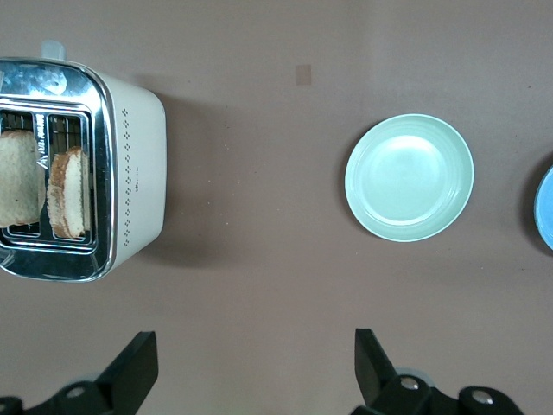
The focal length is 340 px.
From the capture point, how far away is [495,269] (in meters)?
0.565

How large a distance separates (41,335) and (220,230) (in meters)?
0.394

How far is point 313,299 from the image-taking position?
583mm

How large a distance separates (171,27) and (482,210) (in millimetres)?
571

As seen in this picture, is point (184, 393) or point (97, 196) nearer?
point (97, 196)

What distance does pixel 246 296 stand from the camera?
0.585 metres

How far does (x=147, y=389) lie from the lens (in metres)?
0.137

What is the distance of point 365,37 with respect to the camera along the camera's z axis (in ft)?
1.639

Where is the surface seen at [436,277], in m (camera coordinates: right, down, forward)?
(0.269, 0.114, 0.570)

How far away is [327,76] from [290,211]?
21.8 centimetres

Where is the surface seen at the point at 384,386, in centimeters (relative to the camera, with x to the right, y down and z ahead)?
(3.5, 5.8, 11.0)

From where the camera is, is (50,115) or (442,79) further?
(442,79)

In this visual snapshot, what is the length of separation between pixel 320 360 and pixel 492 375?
314 millimetres

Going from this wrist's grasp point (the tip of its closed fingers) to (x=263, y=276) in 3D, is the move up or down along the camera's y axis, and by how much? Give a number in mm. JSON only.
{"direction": "down", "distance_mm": 49}

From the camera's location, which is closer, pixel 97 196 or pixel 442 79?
pixel 97 196

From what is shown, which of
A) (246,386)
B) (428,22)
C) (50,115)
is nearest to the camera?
(50,115)

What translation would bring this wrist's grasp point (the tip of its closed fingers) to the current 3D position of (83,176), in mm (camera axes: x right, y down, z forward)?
(-204, -100, 200)

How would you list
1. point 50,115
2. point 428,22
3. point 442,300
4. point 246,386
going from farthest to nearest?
point 246,386, point 442,300, point 428,22, point 50,115

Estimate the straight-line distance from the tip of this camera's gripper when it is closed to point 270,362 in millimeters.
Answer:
494

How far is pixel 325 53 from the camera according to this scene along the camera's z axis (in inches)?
19.88

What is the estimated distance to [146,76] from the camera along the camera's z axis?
0.517 meters

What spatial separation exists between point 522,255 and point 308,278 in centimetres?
36.1

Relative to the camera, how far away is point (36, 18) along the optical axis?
0.505 m

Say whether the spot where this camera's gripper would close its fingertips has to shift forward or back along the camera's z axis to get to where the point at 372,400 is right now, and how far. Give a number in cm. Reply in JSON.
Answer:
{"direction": "back", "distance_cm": 5.9}

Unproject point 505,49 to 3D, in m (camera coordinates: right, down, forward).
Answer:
(0.339, -0.243, 0.499)

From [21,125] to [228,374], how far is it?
0.506m

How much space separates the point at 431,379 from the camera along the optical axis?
0.608 meters
